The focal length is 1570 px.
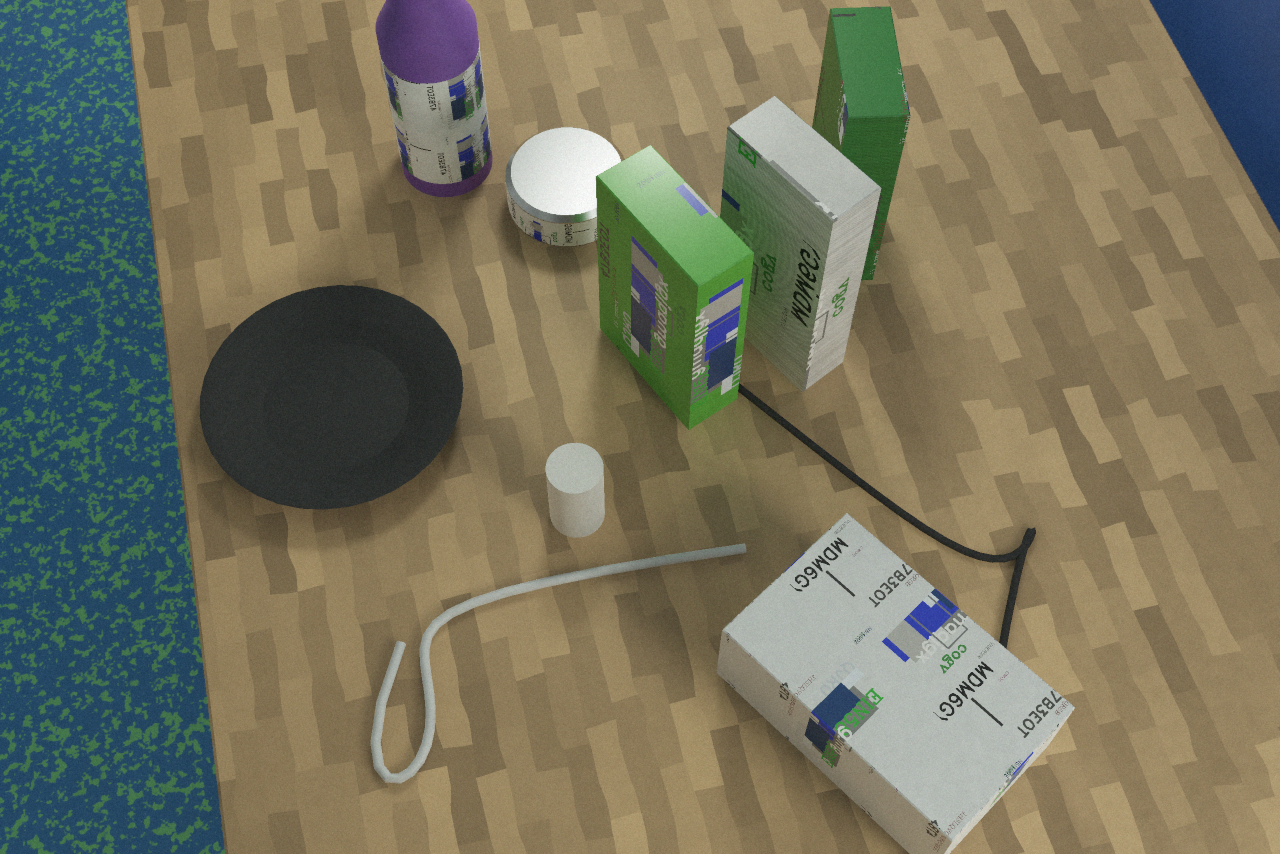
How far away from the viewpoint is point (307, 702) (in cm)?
92.6

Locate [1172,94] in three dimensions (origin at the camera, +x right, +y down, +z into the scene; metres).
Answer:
(0.396, -0.247, 1.166)

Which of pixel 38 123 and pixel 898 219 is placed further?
pixel 38 123

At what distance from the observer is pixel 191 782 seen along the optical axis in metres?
1.557

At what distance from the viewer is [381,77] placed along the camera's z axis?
46.05 inches

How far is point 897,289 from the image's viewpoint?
107.6 cm

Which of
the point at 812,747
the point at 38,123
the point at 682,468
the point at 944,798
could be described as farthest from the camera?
the point at 38,123

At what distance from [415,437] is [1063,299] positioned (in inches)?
17.68

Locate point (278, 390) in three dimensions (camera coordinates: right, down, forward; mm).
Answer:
(-237, -24, 1028)

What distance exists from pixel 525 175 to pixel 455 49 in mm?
113

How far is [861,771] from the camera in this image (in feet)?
2.805

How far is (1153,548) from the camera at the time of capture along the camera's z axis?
0.979 meters

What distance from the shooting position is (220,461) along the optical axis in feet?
3.229

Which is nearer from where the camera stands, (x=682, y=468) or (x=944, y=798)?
(x=944, y=798)

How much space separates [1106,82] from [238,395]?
672 mm

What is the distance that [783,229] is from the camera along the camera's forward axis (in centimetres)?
92.5

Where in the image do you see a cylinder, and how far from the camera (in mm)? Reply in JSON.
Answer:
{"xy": [575, 489], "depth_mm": 930}

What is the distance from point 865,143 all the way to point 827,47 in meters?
0.081
